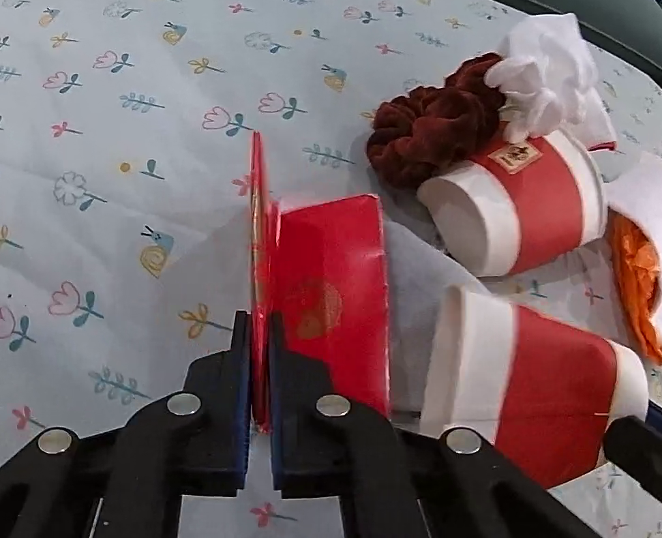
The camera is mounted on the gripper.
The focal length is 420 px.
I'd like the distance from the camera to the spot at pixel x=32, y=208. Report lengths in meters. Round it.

0.15 meters from the camera.

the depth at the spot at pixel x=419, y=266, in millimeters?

Depth: 165 millimeters.

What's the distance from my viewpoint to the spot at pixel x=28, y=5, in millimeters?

Estimated at 188 millimeters.

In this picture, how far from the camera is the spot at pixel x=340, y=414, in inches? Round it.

The camera is 3 inches from the spot at pixel x=340, y=414.

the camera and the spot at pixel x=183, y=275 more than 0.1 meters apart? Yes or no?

Yes.

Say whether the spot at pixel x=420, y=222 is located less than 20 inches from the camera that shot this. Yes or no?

Yes.

